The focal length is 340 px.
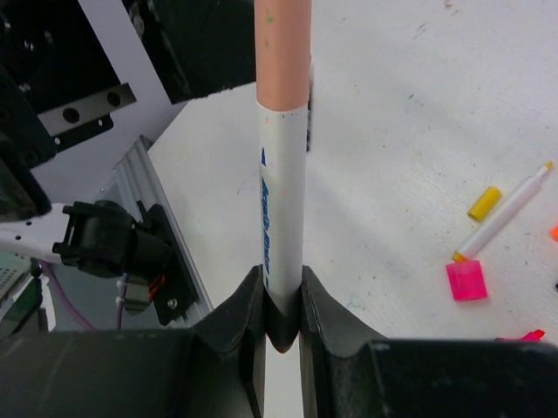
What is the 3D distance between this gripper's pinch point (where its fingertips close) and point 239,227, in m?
0.318

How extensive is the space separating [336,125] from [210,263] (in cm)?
24.7

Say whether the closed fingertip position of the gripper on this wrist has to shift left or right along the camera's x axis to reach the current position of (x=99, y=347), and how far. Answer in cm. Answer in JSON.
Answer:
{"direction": "left", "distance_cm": 1.7}

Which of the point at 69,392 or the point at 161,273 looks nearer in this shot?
the point at 69,392

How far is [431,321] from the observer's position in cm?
29.7

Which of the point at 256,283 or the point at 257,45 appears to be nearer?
the point at 257,45

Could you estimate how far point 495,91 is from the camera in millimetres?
328

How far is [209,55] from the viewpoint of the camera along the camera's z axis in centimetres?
12.3

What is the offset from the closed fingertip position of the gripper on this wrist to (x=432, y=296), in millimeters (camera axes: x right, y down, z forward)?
(132, 55, 153)

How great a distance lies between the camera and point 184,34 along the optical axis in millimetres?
123

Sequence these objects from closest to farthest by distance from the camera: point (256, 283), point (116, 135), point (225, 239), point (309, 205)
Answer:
point (256, 283) < point (309, 205) < point (225, 239) < point (116, 135)

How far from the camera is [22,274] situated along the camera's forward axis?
2.544 ft

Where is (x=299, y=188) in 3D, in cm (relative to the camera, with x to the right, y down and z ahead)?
(0.4, -0.7, 9.0)

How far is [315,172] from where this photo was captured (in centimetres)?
41.9

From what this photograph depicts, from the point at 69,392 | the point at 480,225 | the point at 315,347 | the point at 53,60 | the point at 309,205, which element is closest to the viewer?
the point at 69,392

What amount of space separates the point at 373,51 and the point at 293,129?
409mm

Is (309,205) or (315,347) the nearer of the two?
(315,347)

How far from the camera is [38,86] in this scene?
0.139 meters

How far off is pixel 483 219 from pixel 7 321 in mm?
909

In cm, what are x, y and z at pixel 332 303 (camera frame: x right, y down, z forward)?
(1.3, 2.5, 9.8)

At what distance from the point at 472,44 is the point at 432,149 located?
123mm

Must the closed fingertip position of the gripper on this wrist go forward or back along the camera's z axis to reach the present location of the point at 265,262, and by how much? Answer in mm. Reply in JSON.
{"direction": "back", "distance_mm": 46}

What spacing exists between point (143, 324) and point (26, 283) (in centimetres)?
43.0

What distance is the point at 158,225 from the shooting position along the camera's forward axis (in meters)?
0.545

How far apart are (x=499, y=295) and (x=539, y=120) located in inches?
6.26

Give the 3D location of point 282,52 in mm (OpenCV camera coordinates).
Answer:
(-1, -33, 70)

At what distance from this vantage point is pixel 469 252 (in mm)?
290
